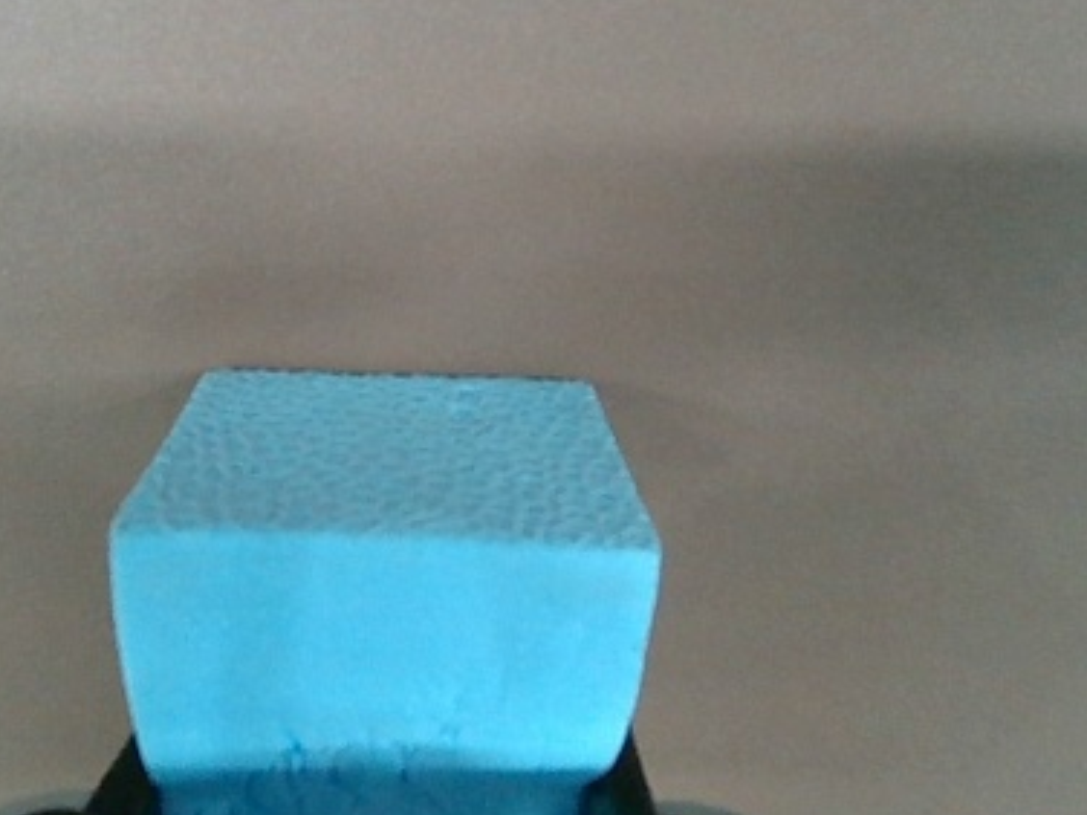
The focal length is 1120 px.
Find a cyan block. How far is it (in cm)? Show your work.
Pixel: (383, 582)
Endpoints: (125, 678), (637, 688)
Size in the image = √((637 - 125)² + (688 - 678)²) = 512 px
Actual size ≈ 5.7 cm
Distance from the camera = focal length · actual size / size in the image = 1120 · 5.7 / 512 = 12.5 cm
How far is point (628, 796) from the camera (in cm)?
12.9
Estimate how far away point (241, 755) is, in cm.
12.5
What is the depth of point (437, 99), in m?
0.158
